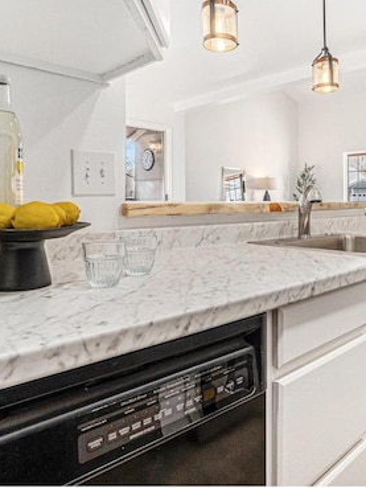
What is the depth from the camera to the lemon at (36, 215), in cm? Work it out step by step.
Edges: (12, 217), (60, 215)
True size across the line of sight ≈ 8.8 cm
Apparent size = √((60 - 12)² + (217 - 215)²) = 48 px
Focal length ≈ 390 px
Depth = focal length × true size / apparent size = 390 × 8.8 / 48 = 71.5 cm
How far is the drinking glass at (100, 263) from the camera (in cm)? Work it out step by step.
Edges: (103, 238), (103, 288)
True size across the line of sight ≈ 9.6 cm
Apparent size = 288 - 238 = 50 px
Depth = focal length × true size / apparent size = 390 × 9.6 / 50 = 74.9 cm
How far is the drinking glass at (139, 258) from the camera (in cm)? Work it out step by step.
Edges: (140, 236), (140, 276)
True size across the line of sight ≈ 9.0 cm
Apparent size = 276 - 236 = 40 px
Depth = focal length × true size / apparent size = 390 × 9.0 / 40 = 87.8 cm
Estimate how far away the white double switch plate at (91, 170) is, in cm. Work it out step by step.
Edges: (93, 151), (93, 196)
True size across the line of sight ≈ 13.8 cm
Apparent size = 196 - 151 = 45 px
Depth = focal length × true size / apparent size = 390 × 13.8 / 45 = 119.6 cm
